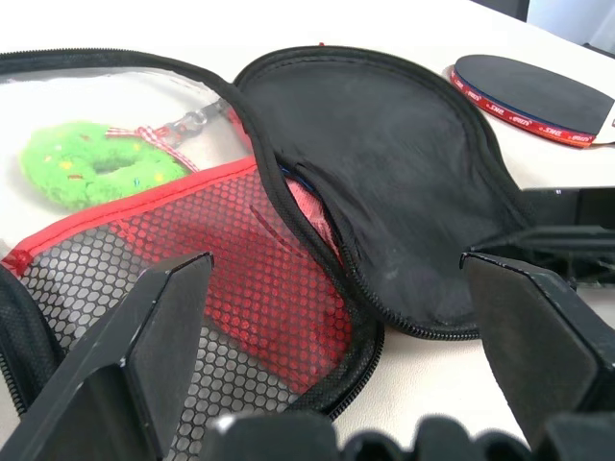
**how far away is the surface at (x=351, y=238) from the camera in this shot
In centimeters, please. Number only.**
18

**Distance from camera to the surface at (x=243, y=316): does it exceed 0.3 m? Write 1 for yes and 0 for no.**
0

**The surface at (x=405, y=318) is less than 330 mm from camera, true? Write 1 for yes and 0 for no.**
1

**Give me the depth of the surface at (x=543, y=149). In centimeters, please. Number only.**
31

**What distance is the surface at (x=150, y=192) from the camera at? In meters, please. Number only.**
0.18

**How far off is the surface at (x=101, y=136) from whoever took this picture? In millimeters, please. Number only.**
203

